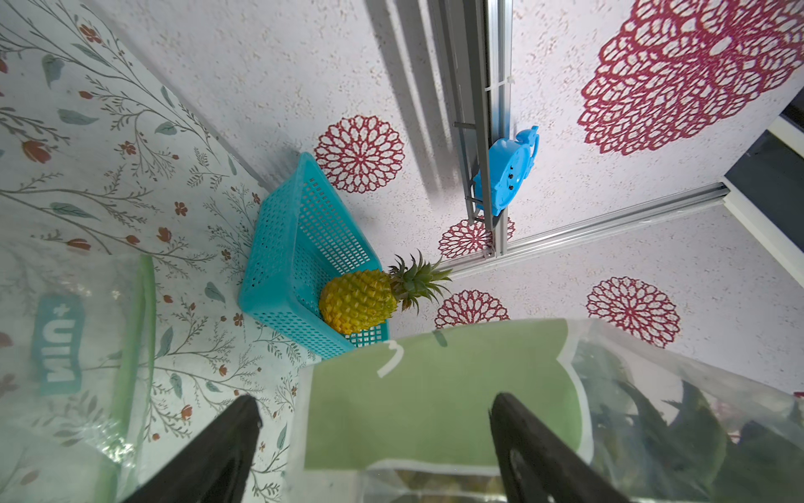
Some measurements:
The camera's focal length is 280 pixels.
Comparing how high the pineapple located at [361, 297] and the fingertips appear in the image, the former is higher.
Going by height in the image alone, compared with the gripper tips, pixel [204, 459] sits lower.
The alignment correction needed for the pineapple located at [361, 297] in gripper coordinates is 4cm to the left and 23cm down.
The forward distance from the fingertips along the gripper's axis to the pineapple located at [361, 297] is 37cm.
